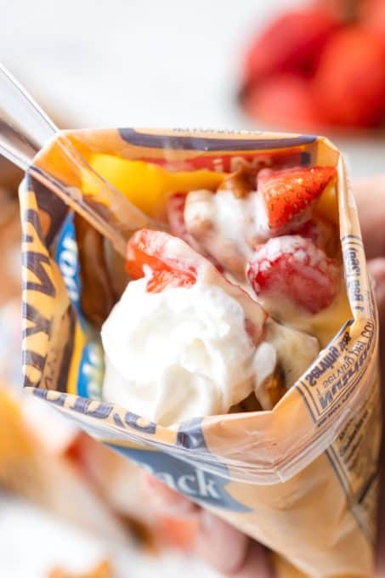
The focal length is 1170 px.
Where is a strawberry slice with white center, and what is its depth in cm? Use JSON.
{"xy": [185, 273], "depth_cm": 26.4}
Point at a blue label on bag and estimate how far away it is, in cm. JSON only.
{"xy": [188, 468], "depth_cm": 27.6}
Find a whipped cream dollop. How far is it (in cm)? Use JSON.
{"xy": [179, 352], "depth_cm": 26.1}
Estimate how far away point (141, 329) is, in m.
0.264
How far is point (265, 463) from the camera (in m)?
0.255
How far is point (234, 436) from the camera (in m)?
0.243
